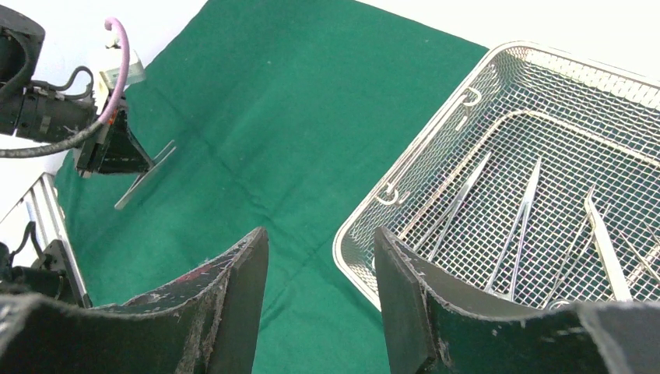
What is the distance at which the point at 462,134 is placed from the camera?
1.083ft

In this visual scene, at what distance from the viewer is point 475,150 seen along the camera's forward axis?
332 millimetres

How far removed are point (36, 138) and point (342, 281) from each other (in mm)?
361

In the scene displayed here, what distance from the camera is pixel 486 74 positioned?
0.299m

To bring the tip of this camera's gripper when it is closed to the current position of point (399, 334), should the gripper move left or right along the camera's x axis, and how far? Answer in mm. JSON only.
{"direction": "right", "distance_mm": 24}

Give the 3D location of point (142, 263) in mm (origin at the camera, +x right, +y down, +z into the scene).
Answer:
(-270, 107, 478)

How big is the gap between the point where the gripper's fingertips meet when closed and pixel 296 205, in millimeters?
256

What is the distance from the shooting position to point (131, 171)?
45.5cm

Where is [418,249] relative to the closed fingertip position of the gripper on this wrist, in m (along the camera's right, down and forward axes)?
(0.087, 0.037, 0.169)

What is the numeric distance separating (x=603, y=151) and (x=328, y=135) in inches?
10.83

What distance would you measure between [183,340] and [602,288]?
30.8 centimetres

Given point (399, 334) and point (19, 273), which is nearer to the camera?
point (399, 334)

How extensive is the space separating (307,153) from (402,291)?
1.114 feet

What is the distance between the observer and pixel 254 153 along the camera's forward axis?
0.462 meters

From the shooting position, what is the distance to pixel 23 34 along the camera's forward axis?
1.006 feet

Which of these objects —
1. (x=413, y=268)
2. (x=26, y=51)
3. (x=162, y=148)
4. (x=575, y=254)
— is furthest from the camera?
(x=162, y=148)

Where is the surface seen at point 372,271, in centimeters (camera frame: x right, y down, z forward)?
(3.9, 7.6, 31.3)

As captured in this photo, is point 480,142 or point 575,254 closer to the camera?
point 575,254

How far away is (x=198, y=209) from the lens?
47.0cm

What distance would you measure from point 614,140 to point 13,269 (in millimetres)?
750

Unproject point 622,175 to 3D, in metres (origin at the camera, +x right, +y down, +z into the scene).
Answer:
(0.239, -0.011, 0.272)

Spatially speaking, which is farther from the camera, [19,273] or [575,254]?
[19,273]

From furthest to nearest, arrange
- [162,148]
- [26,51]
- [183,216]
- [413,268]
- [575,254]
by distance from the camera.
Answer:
[162,148]
[183,216]
[26,51]
[575,254]
[413,268]

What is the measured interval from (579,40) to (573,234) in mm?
201

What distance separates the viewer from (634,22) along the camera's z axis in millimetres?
318

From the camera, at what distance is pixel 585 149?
29.3 centimetres

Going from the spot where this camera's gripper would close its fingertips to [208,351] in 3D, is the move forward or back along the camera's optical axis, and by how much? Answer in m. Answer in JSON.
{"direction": "back", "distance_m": 0.076}
